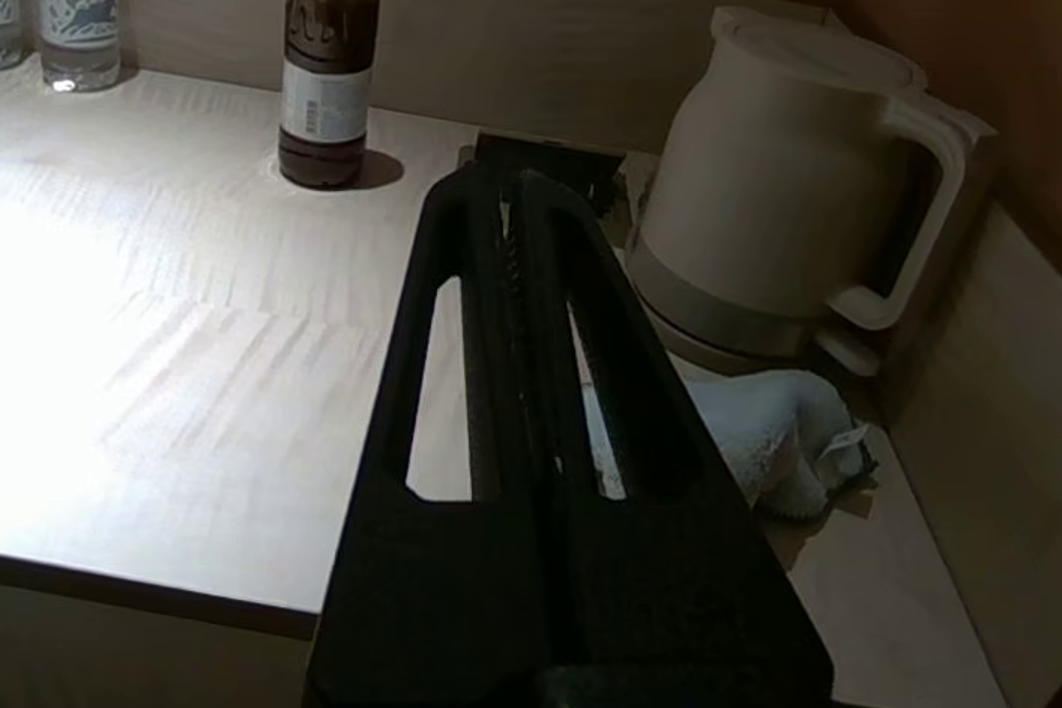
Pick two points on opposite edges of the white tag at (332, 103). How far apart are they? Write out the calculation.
Physical size ≈ 5.9 cm
Edges: (282, 99), (366, 107)
Size in pixels = sqrt((366 - 282)^2 + (107 - 99)^2) = 84 px
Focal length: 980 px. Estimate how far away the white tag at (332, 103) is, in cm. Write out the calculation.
Distance = focal length * physical size / size in pixels = 980 * 5.9 / 84 = 68.8 cm
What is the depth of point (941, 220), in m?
0.48
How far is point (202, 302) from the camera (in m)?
0.58
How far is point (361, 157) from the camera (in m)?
0.72
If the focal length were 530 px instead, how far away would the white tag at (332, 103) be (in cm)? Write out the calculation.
Distance = focal length * physical size / size in pixels = 530 * 5.9 / 84 = 37.2 cm
